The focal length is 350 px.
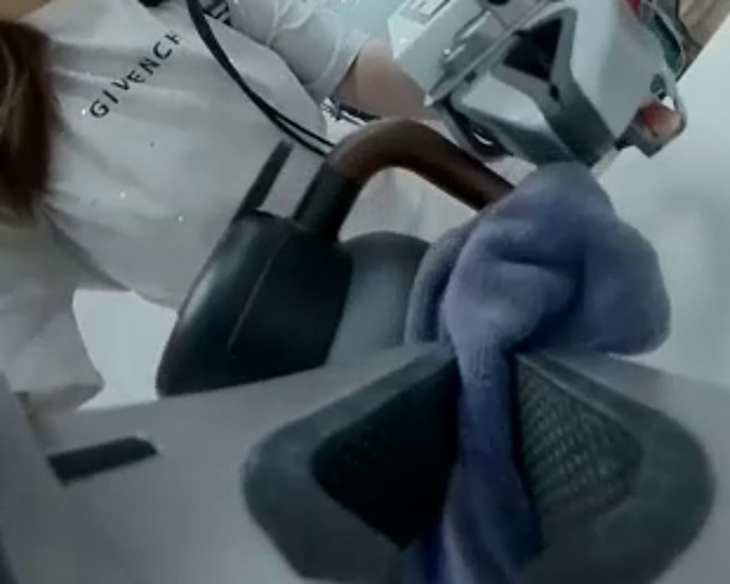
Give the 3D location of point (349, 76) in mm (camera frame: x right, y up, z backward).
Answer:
(-33, 267, -406)

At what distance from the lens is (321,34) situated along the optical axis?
38.2cm

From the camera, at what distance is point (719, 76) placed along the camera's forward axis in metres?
0.149

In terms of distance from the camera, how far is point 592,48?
0.074 metres

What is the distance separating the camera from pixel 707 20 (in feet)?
2.444

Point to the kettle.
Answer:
(271, 288)

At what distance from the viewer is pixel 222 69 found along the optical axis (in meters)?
0.361

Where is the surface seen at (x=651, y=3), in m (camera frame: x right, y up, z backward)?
(1.010, 1.012, -0.710)

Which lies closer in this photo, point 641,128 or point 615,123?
point 615,123

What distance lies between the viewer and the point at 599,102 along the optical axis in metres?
0.072

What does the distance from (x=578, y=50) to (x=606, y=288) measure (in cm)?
7.6

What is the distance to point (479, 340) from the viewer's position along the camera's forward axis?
0.097 m

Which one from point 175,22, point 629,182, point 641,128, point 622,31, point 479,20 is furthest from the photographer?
point 175,22

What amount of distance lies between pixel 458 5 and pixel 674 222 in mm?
204

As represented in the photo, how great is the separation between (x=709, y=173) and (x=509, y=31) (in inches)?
6.86

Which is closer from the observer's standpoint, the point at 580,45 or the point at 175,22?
the point at 580,45

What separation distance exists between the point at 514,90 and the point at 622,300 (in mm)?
80

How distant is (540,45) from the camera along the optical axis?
0.124 meters

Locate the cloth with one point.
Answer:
(531, 264)
